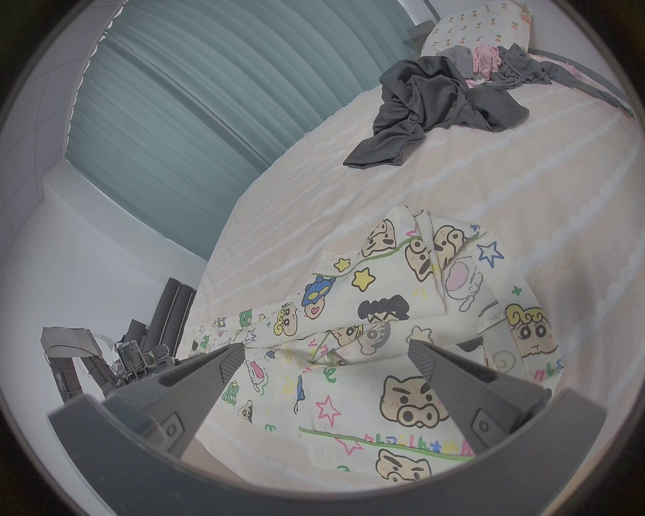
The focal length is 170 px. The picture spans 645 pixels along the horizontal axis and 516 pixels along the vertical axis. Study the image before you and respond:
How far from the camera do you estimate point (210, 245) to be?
2022 mm

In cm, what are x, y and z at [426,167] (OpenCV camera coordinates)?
(15.1, -13.2, 21.1)

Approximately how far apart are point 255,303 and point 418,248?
301 millimetres

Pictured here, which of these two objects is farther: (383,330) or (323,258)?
(323,258)

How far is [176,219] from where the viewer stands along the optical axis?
64.22 inches

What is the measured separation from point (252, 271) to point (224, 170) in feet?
4.774

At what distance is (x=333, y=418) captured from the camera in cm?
11.3

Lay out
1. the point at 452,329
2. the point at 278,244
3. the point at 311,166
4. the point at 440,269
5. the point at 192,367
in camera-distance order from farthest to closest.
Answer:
the point at 311,166 > the point at 278,244 > the point at 440,269 > the point at 452,329 > the point at 192,367

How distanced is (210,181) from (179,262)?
3.846 feet

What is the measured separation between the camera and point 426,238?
144mm

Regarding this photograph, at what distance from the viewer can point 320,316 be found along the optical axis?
18.1cm

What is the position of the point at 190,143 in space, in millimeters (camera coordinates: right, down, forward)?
(-1136, -996, 1099)

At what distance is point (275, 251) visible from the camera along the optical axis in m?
0.380

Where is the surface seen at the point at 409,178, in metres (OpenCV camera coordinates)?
(0.127, -0.117, 0.223)

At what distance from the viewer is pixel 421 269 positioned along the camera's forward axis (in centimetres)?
13.7

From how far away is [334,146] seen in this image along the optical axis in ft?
1.641

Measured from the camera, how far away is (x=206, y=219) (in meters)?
1.726

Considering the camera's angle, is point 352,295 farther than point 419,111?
No

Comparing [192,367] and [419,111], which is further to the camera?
[419,111]

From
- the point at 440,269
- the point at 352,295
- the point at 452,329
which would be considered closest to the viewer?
the point at 452,329

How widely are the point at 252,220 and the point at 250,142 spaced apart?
1.017 meters

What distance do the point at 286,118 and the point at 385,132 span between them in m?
1.228

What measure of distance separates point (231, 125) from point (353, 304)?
160.8 centimetres
